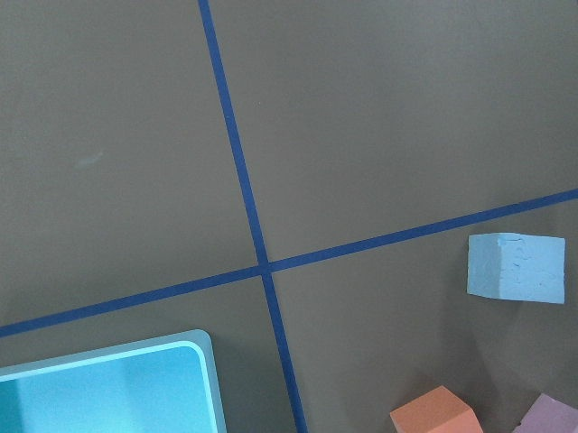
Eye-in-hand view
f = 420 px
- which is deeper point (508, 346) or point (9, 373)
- point (508, 346)
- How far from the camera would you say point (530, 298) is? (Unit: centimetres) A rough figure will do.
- 37cm
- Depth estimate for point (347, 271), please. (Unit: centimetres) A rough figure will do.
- 42cm
